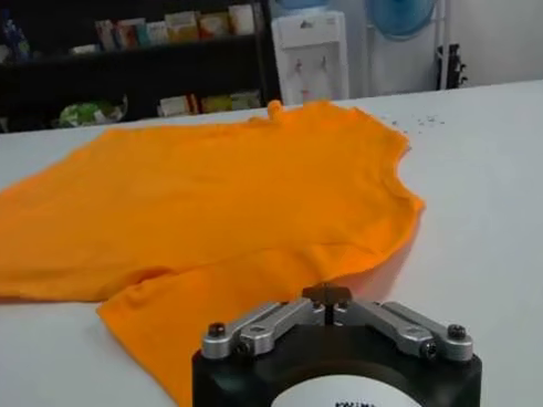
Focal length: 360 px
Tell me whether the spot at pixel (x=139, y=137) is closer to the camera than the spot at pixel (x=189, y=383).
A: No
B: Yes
A
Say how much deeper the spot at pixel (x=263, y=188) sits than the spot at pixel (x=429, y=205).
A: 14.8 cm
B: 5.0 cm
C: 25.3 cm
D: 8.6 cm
D
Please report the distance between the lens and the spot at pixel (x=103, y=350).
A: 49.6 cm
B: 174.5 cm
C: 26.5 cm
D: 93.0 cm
C
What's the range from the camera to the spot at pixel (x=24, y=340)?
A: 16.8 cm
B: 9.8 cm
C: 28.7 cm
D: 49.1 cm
C
